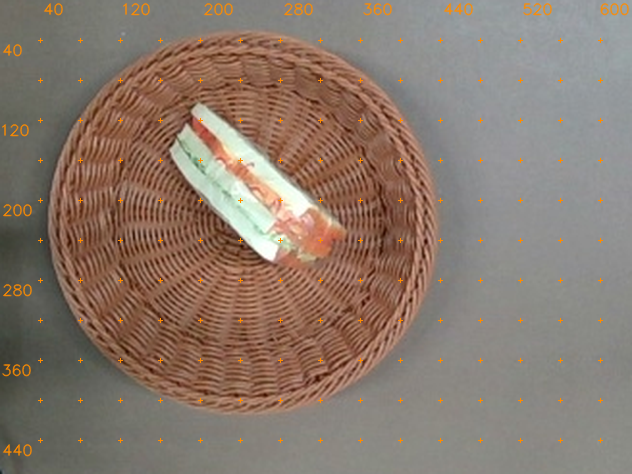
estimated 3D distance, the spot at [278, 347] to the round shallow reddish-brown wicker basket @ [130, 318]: 0.122 m
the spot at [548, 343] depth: 0.641 m
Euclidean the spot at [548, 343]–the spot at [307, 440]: 0.225 m
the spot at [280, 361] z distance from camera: 0.615 m
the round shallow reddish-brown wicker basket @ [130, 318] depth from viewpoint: 0.606 m
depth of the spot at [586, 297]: 0.633 m
